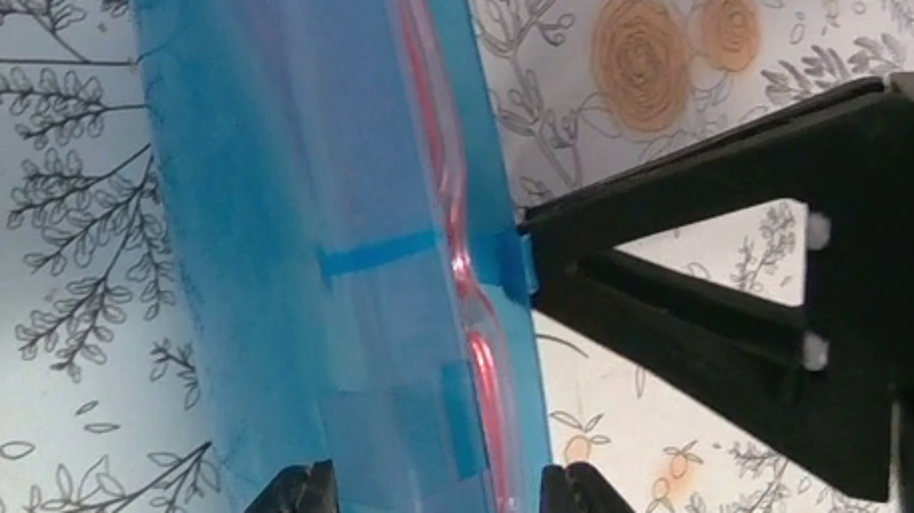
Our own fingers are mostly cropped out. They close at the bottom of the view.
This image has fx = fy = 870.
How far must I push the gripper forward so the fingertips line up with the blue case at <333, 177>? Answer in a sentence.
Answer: In the pointing direction, the distance still to close between the jaws and the blue case at <333, 177> is 12mm.
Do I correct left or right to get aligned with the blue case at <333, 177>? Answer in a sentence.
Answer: To reach the blue case at <333, 177>, the hand has to go left.
